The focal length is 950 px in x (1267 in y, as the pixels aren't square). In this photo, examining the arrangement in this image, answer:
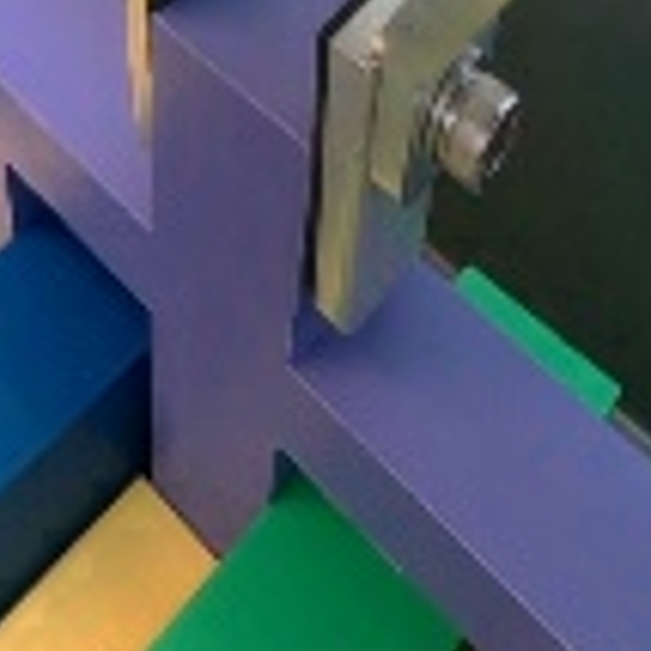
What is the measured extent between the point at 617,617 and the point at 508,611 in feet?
0.047

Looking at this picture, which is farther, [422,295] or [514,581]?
[422,295]

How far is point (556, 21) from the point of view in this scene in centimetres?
28.5

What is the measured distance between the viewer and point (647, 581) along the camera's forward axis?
5.41 inches

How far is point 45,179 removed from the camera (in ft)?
0.574

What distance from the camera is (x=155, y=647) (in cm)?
15.2

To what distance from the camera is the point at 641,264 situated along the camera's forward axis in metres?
0.286

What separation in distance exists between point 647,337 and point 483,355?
0.498 ft

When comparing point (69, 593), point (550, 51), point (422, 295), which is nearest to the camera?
point (422, 295)

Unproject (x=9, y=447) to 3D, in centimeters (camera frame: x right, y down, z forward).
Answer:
(-5.8, 1.7, 16.8)

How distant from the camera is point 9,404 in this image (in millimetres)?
173

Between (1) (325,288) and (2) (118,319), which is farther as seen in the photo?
(2) (118,319)

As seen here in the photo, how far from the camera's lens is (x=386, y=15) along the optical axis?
0.379 ft

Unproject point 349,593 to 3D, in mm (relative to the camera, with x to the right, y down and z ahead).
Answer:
(4, 34, 162)

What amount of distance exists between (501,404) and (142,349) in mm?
72

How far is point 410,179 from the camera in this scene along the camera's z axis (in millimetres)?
117

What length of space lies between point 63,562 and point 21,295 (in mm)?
42

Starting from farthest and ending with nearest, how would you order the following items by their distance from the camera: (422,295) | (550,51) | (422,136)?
(550,51), (422,295), (422,136)

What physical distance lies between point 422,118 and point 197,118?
3.8cm

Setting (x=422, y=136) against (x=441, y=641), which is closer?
(x=422, y=136)

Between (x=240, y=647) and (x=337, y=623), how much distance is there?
1.7 cm

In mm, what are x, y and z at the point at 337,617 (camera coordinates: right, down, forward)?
(2, 37, 160)

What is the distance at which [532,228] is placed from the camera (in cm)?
30.3
